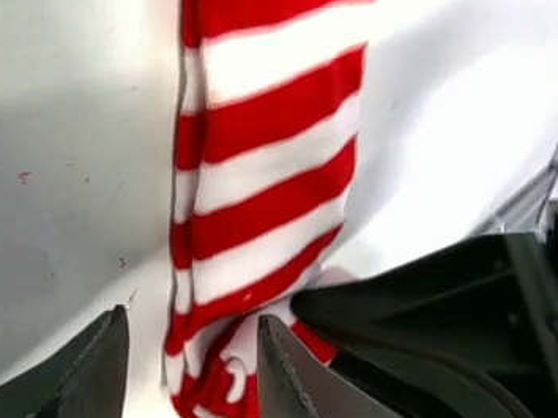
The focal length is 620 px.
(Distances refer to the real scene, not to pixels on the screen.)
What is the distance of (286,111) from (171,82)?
0.04m

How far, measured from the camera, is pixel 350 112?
0.20 meters

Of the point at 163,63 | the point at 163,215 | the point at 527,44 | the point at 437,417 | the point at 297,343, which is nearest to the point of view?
the point at 297,343

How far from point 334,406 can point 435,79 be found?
23.1cm

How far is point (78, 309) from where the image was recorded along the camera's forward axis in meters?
0.15

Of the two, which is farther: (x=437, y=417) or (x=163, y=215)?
(x=437, y=417)

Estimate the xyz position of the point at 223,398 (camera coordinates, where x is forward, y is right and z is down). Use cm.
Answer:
(18.4, -1.7, 5.8)

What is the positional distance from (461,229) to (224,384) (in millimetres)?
307

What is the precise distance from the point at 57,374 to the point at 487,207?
1.460 ft

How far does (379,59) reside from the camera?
0.24 metres

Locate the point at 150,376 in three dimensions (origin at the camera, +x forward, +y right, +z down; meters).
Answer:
(0.192, -0.041, 0.054)

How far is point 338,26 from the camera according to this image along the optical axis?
0.18 meters

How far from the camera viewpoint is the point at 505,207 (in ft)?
1.82

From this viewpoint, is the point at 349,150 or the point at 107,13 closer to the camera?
the point at 107,13

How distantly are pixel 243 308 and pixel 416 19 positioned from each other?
0.13 m

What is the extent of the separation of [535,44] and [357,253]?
20.5cm

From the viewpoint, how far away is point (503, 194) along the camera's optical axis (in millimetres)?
525

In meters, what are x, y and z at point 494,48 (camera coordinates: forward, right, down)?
(0.344, 0.113, -0.084)

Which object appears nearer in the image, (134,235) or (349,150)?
(134,235)

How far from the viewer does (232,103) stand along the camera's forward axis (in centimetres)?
15.8

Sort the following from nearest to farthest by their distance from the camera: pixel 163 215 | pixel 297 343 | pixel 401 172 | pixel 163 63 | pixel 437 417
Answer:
1. pixel 297 343
2. pixel 163 63
3. pixel 163 215
4. pixel 437 417
5. pixel 401 172

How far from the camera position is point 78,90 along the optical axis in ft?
0.42

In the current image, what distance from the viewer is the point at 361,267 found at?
31.5cm
